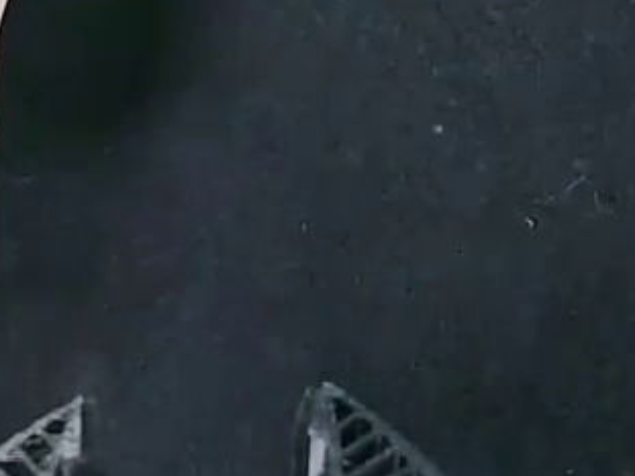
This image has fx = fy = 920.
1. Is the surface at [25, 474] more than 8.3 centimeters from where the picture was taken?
yes
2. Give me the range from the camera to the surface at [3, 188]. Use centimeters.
18.9 centimeters
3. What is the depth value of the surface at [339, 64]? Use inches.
8.1 inches
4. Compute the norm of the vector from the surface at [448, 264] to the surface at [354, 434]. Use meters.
0.081 meters
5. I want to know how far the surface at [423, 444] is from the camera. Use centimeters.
19.5 centimeters
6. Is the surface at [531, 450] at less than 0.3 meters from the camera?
yes
